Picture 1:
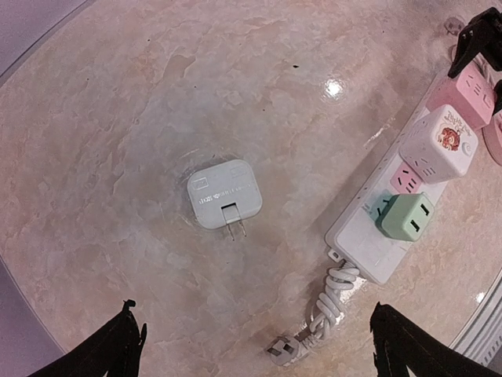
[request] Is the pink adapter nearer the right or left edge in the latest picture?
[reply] right
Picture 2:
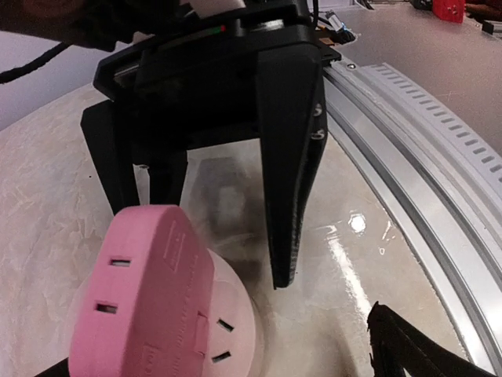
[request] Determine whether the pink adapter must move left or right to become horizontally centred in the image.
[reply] right
